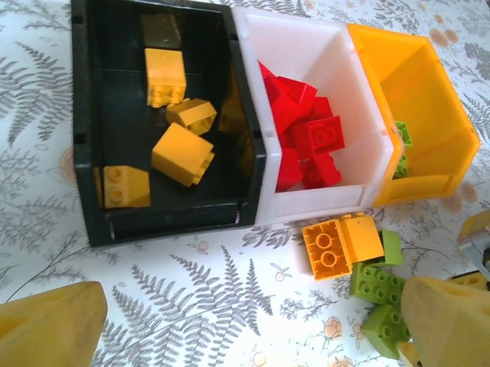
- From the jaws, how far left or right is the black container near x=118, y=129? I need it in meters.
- 0.115 m left.
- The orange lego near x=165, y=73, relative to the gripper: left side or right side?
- I'm going with left.
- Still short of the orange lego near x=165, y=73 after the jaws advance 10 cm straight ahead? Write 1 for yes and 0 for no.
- 1
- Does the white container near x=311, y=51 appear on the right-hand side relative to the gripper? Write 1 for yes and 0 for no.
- 1
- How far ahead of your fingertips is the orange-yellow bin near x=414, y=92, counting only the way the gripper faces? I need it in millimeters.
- 297 mm from the fingertips.
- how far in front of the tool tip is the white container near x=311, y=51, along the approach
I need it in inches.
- Estimated 10.5 in.
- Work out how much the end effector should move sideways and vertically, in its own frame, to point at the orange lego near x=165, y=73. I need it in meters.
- Move 0.074 m left and 0.046 m up.
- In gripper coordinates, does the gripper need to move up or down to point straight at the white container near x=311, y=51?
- Shift up.
